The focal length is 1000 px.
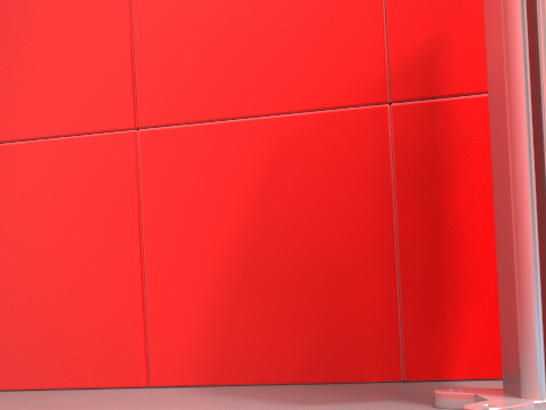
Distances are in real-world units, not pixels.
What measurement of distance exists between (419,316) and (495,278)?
5.9 inches

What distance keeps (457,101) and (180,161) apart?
1.76 ft

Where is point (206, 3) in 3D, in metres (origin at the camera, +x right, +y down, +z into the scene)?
(-0.12, -0.38, 1.94)

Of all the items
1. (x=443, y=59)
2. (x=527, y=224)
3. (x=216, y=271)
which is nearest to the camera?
(x=527, y=224)

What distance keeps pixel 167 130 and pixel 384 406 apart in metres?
0.78

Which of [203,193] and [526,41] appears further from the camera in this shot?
[203,193]

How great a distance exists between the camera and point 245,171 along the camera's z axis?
1.89 metres

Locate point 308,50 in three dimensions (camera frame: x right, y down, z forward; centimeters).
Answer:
(7, -28, 187)

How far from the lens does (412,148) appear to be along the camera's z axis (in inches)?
70.5

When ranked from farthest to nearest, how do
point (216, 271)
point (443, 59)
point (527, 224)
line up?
1. point (216, 271)
2. point (443, 59)
3. point (527, 224)

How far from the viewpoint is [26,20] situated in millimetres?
2072

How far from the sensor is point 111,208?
78.0 inches

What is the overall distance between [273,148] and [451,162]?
0.33 meters

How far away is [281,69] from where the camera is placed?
74.2 inches

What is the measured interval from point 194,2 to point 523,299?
100 cm

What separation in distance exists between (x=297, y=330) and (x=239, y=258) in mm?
174

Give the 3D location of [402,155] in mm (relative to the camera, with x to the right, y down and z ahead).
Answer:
(232, -88, 1795)

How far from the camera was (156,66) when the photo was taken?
1.97 meters

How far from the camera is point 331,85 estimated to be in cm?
185

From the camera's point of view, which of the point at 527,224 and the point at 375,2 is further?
the point at 375,2

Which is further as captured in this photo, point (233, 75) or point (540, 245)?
point (233, 75)

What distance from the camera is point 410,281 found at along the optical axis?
5.82 feet

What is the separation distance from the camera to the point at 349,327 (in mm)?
1804
